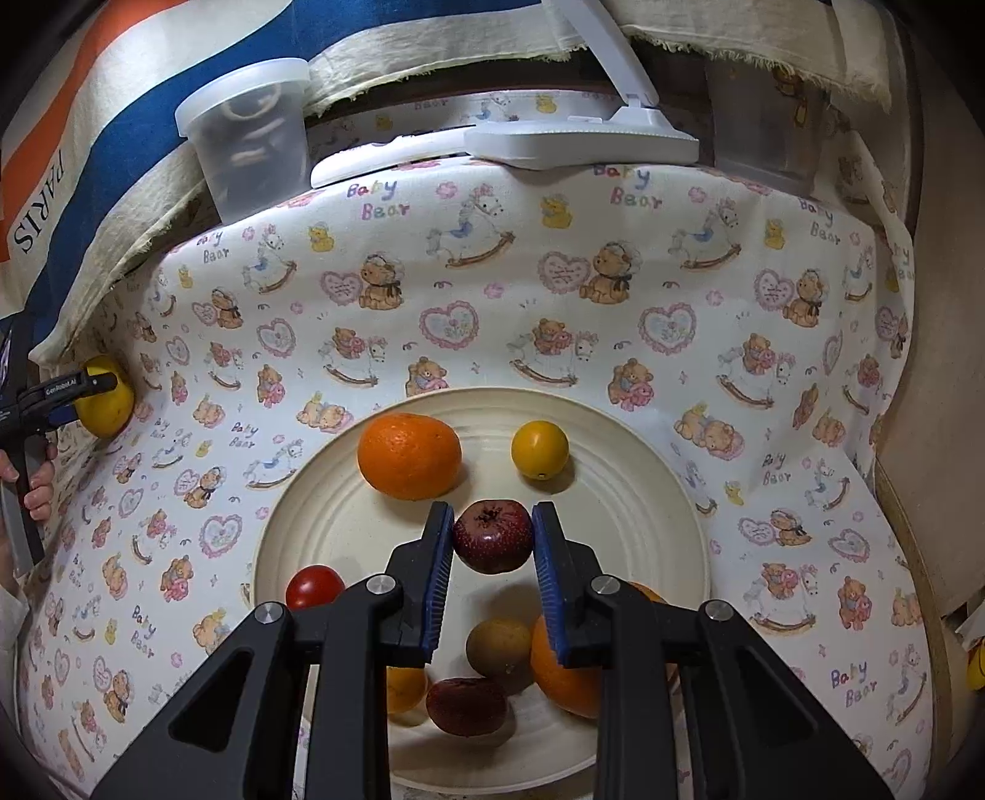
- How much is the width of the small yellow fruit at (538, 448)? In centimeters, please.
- roughly 2.8 cm
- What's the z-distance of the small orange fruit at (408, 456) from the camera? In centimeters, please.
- I'd estimate 16.4 cm.
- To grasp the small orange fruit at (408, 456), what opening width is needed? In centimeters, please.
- Just about 4.9 cm.
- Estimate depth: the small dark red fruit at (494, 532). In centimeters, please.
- Its depth is about 11.0 cm.
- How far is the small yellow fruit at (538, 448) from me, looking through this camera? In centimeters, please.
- About 17.7 cm from the camera.
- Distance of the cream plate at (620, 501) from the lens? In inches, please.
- Its depth is about 6.6 in.
